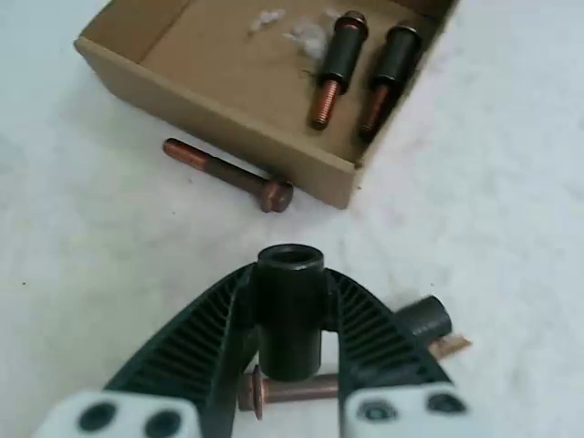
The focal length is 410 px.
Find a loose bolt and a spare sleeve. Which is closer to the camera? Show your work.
Loose bolt: at (228, 173), depth ≈ 21.2 cm
Spare sleeve: at (424, 319), depth ≈ 17.8 cm
Comparison: 17.8 < 21.2
Answer: spare sleeve
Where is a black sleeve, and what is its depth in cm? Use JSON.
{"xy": [290, 315], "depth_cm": 12.1}
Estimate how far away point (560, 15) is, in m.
0.27
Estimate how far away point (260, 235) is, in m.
0.21
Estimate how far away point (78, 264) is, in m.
0.20
